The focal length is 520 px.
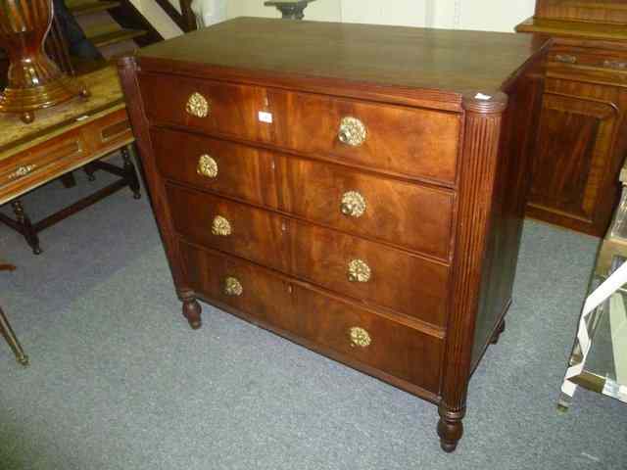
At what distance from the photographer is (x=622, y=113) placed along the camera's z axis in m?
2.33

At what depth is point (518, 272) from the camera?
2535mm

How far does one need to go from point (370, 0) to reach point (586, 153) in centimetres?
158

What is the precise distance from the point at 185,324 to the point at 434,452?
123cm

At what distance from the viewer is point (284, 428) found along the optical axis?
6.23 feet

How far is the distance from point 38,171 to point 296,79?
125cm

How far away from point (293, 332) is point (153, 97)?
3.26 ft

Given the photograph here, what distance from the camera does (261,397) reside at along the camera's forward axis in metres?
2.03

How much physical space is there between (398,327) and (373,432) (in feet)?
1.50

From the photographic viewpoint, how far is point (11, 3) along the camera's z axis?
1.96m

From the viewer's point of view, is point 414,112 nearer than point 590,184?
Yes

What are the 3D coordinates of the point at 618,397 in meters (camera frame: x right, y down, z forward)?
(0.98, 0.52, 1.67)

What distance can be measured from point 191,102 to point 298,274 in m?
0.68

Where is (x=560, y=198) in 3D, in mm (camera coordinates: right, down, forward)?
(1282, -190, 2695)

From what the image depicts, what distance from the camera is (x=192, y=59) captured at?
1603 millimetres

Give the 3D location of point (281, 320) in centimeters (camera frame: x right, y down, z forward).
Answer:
(-12, 33, 201)

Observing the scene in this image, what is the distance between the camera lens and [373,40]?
1.67 metres

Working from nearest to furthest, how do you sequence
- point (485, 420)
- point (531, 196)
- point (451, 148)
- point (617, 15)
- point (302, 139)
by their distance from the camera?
point (451, 148), point (302, 139), point (485, 420), point (617, 15), point (531, 196)

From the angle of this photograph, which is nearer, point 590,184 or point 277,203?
point 277,203

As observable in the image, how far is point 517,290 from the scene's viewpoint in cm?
244

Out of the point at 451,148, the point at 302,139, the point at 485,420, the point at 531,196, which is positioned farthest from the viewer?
the point at 531,196

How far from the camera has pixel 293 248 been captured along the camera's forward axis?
5.80ft

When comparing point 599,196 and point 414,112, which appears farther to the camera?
point 599,196
